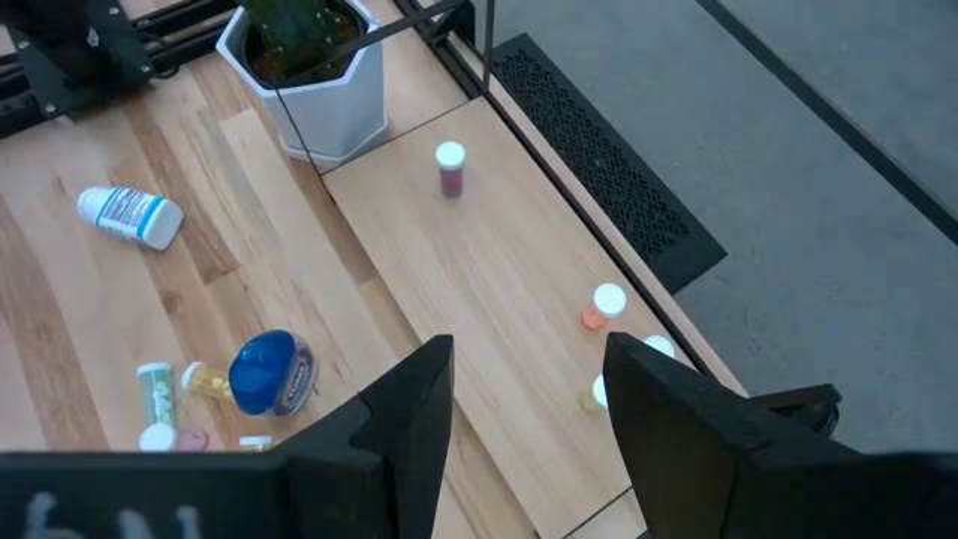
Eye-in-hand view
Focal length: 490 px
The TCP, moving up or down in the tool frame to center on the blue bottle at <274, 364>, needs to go 15 centimetres down.
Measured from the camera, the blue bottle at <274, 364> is 39 centimetres away.
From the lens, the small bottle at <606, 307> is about 40 centimetres away.
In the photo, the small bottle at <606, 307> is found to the right of the gripper.
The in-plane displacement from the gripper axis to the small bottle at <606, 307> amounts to 9 centimetres right and 11 centimetres down.
